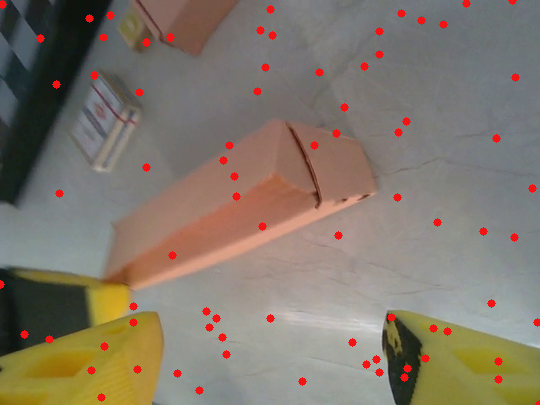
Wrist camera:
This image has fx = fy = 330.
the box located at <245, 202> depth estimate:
140 mm
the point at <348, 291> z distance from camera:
250 mm
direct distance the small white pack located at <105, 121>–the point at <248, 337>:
257 mm
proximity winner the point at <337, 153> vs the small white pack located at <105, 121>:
the point at <337, 153>
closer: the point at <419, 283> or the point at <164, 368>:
the point at <419, 283>
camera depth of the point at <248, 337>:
299 mm
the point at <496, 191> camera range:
199 mm
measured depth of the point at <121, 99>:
325 mm
